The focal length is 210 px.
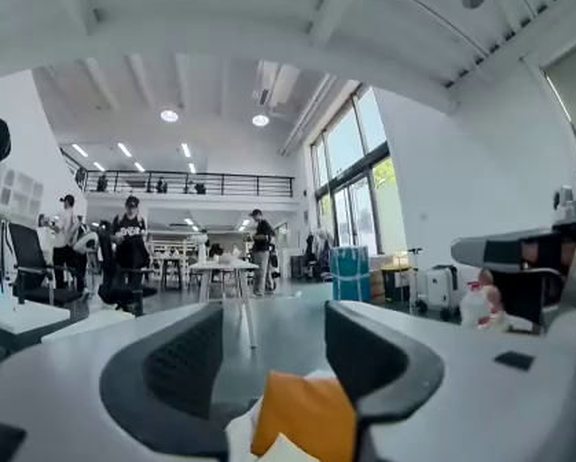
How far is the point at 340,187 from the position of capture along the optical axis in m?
5.339

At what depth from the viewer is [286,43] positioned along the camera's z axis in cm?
127.9

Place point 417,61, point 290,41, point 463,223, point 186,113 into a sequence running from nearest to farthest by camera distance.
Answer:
point 290,41 → point 417,61 → point 463,223 → point 186,113

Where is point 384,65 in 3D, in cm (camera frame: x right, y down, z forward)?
(99.8, -160.5, 158.3)

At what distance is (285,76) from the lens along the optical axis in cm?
453.3

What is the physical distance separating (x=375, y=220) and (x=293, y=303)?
2.292 m

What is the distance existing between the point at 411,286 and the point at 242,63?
5.922m

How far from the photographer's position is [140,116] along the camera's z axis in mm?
5230

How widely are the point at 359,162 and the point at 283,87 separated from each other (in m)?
3.044

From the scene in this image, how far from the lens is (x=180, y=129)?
569.4 cm

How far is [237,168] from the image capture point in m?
6.363

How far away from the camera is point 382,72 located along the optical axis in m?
1.570

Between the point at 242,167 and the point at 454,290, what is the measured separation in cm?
620.1

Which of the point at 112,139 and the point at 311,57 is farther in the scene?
the point at 112,139

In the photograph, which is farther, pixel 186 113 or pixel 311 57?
pixel 186 113

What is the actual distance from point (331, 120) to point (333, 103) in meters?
0.666

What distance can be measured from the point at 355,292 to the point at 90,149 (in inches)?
344.15

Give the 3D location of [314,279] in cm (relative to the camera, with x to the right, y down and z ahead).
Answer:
(77.0, 144.5, 612.3)

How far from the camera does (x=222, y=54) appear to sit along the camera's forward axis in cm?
124.3

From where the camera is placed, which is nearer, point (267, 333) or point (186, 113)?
point (267, 333)

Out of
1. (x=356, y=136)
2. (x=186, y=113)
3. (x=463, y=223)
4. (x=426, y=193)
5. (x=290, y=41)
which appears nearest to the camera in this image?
(x=290, y=41)

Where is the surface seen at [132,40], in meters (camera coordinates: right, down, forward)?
(-1.201, -1.443, 0.941)

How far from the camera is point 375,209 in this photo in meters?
4.141
